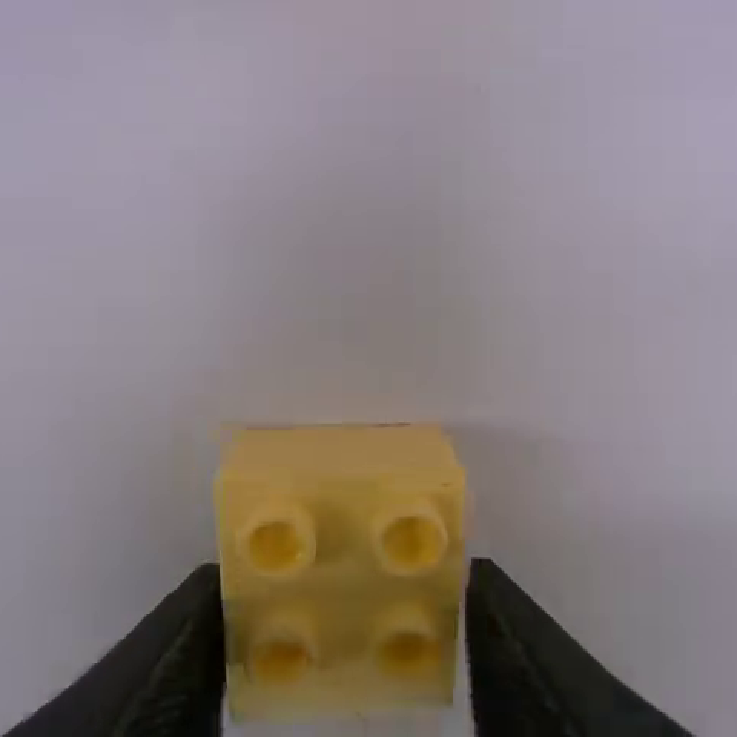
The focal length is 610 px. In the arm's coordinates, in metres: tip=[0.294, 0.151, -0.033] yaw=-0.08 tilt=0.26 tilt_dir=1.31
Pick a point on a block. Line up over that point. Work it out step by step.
Block: pixel (340, 533)
Where the gripper would land: (348, 596)
Offset right in the picture ≈ -0.001 m
Offset up in the picture ≈ 0.018 m
Picture right, in the arm's axes = (cos(yaw), sin(yaw)) = (cos(-0.08), sin(-0.08)) = (0.997, -0.080)
Picture up, in the arm's axes = (-sin(yaw), cos(yaw)) = (0.080, 0.997)
Move = offset right * picture right + offset up * picture up = -0.001 * (0.997, -0.080) + 0.018 * (0.080, 0.997) = (0.000, 0.018) m
New position = tip + move = (0.294, 0.151) + (0.000, 0.018) = (0.294, 0.169) m
Length of the move = sqrt(0.000^2 + 0.018^2) = 0.018 m
Lined up already (within 0.02 m)? 0.018 < 0.02, so yes
